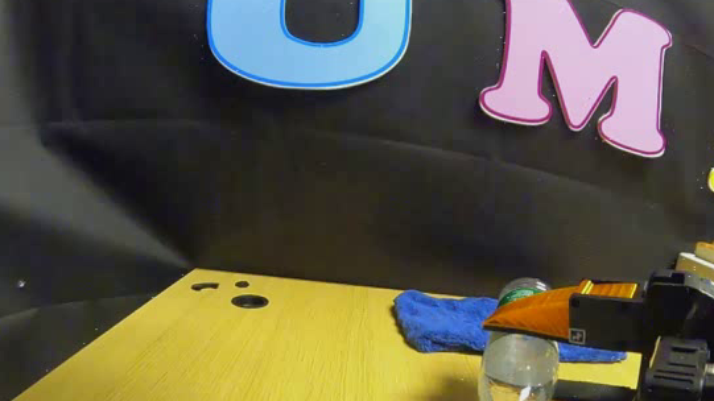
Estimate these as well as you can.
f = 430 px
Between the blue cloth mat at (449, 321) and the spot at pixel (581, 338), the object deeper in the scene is the blue cloth mat at (449, 321).
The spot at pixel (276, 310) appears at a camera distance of 57.5 centimeters.
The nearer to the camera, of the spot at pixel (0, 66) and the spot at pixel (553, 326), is the spot at pixel (553, 326).
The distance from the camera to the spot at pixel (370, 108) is 61.6 centimeters.
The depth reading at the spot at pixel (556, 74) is 59.7 centimeters.
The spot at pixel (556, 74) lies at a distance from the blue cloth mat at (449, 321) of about 46.3 centimeters.
